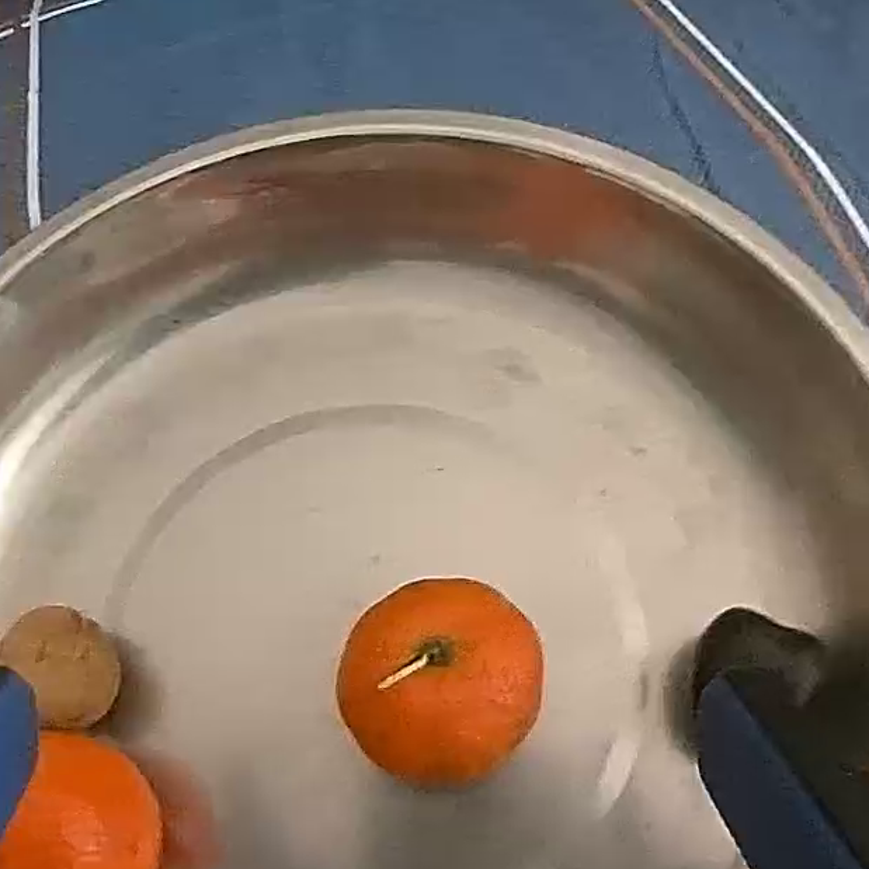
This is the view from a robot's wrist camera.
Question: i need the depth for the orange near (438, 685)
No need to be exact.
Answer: 5 inches.

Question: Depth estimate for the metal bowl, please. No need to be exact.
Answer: 8 inches.

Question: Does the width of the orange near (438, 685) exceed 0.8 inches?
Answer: Yep.

